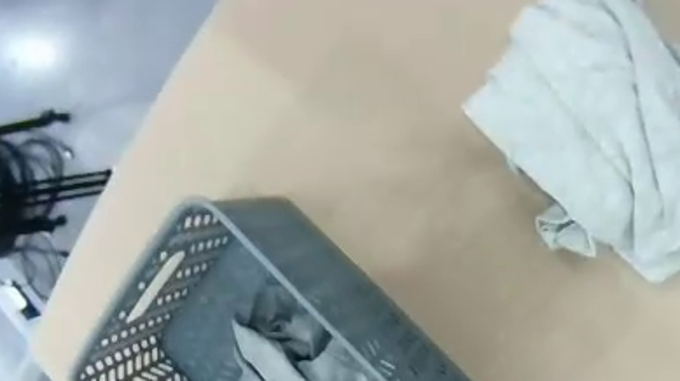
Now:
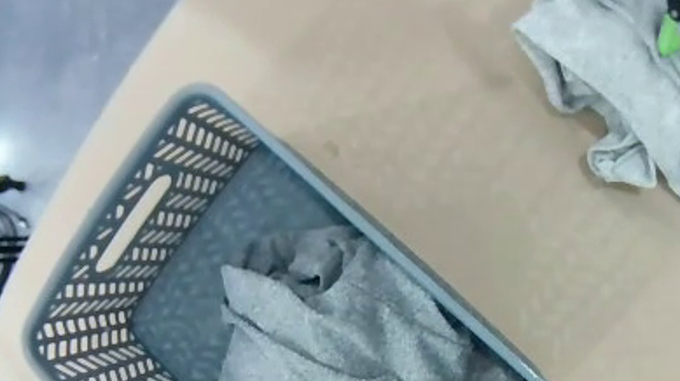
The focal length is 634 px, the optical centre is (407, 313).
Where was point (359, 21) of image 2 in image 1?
[355, 89]
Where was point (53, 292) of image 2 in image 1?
[92, 346]
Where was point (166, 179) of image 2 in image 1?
[180, 254]
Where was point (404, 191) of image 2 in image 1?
[392, 253]
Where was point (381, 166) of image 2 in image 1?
[373, 230]
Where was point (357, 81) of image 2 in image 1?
[352, 148]
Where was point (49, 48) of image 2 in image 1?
out of view
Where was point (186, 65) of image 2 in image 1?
[198, 117]
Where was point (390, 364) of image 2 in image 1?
out of view
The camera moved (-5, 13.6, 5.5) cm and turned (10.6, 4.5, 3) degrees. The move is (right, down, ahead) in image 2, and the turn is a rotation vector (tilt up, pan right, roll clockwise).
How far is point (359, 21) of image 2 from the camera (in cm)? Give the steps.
Same point in image 1: (355, 89)
Lens distortion: too large to triangulate
Depth ≈ 44.2 cm
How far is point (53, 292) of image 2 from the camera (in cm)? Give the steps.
Same point in image 1: (92, 346)
Lens distortion: too large to triangulate
Depth ≈ 36.9 cm
